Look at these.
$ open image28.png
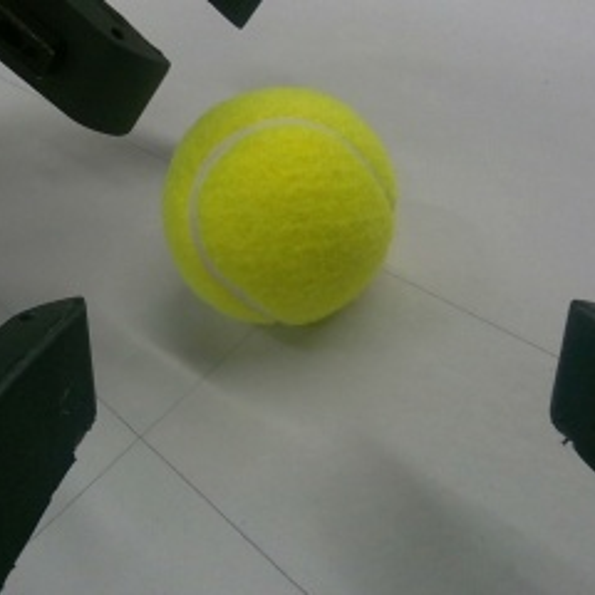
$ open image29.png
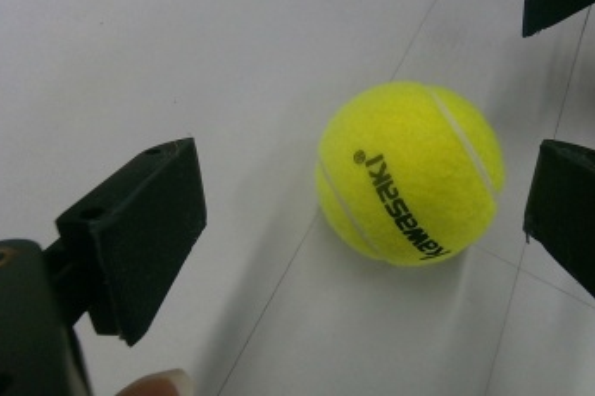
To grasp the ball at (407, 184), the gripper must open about 5.9 centimeters.
